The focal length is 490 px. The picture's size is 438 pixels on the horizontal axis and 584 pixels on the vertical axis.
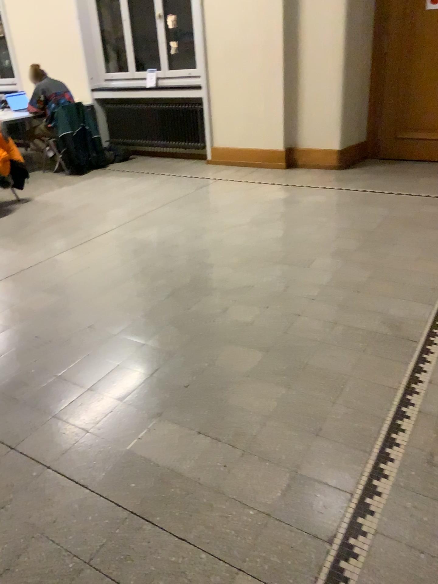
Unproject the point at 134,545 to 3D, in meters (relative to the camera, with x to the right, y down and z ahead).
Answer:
(-0.25, 0.78, 1.47)

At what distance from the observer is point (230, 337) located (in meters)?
2.48

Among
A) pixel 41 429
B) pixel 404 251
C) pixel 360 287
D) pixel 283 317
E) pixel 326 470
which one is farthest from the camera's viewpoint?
pixel 404 251

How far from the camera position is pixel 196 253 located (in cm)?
354

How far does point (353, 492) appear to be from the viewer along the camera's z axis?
5.18 ft

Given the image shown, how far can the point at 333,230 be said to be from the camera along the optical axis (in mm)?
3773

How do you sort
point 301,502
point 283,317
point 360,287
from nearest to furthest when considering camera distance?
point 301,502 < point 283,317 < point 360,287

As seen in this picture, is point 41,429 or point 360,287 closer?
point 41,429

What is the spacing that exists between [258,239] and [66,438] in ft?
7.31

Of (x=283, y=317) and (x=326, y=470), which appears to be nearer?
(x=326, y=470)

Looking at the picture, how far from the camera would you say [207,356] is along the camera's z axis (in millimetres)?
2344

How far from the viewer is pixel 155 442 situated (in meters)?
1.85

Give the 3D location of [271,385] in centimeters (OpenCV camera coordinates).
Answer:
(23, 43, 211)

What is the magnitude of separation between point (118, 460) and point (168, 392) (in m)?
0.41

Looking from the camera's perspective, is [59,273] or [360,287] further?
[59,273]

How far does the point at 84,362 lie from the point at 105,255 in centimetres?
142

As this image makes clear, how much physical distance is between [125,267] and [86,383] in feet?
4.35

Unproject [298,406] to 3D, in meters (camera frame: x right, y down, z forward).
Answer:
(0.33, 0.49, 1.98)

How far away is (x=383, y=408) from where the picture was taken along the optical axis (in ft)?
6.32

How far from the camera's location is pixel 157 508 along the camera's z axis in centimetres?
158

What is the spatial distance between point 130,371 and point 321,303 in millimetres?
1141

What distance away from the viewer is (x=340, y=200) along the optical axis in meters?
4.44

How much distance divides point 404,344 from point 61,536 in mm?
1664
